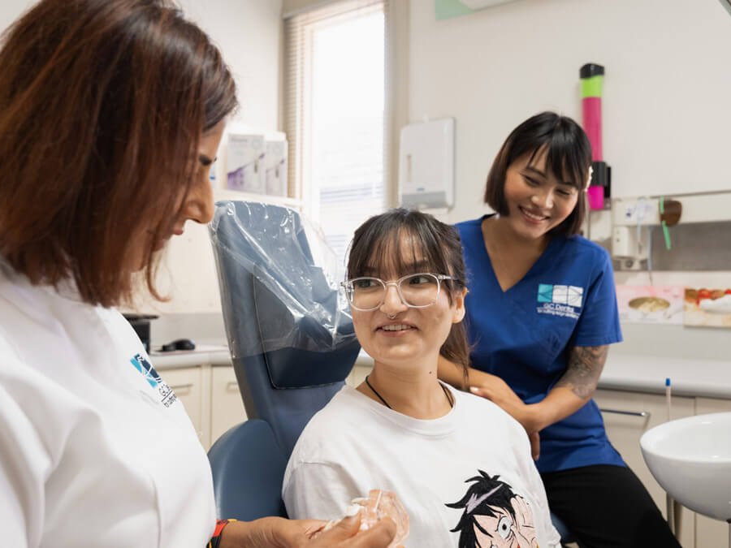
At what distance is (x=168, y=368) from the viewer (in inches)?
94.0

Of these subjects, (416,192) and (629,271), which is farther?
(416,192)

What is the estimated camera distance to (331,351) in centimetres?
135

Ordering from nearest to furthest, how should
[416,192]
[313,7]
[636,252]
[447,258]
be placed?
[447,258] → [636,252] → [416,192] → [313,7]

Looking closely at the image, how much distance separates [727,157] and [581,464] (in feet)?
4.53

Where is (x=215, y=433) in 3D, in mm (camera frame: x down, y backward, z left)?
(608, -2551, 572)

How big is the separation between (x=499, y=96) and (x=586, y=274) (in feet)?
4.66

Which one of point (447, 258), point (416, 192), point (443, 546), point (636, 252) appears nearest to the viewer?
point (443, 546)

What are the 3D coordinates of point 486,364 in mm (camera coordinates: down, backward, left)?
(223, -1642, -299)

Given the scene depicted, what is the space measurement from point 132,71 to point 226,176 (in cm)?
287

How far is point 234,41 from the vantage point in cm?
350

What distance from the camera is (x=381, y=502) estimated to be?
821 mm

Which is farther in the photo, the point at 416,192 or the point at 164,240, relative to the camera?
the point at 416,192

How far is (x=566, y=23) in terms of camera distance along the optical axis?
266 centimetres

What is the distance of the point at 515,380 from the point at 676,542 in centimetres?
48

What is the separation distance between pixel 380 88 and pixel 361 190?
1.73 feet

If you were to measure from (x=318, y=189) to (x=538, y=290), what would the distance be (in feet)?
7.28

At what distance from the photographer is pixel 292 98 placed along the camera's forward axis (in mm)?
3709

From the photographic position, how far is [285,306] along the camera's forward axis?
1294mm

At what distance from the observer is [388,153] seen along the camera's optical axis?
3291 millimetres

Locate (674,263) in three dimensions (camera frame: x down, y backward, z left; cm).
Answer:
(-4, -241, -113)

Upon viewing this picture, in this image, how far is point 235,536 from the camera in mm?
877

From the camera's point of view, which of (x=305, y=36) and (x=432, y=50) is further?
(x=305, y=36)
